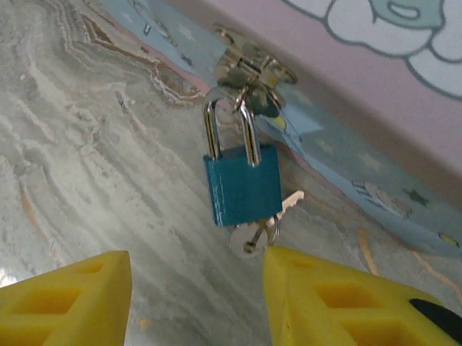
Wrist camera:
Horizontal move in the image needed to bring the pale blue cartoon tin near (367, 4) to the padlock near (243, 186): left.
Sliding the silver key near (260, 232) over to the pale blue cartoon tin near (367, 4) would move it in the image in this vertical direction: up.
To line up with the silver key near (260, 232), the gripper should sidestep right.
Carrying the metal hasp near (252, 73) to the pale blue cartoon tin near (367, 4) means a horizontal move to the right in the frame.
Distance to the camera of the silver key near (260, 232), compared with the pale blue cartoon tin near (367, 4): farther.
